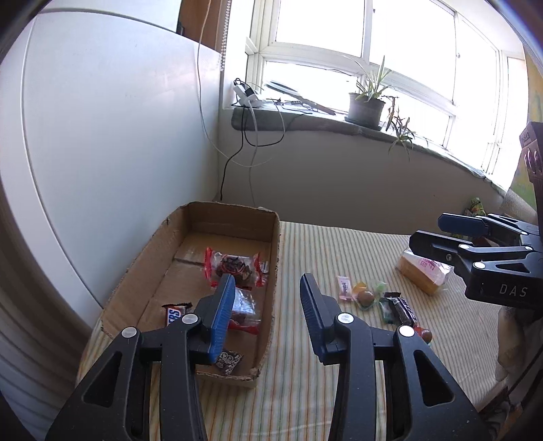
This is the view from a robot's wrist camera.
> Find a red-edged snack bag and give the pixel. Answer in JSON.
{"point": [233, 266]}
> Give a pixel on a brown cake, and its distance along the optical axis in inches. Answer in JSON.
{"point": null, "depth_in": null}
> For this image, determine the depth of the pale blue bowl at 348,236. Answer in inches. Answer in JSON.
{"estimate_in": null}
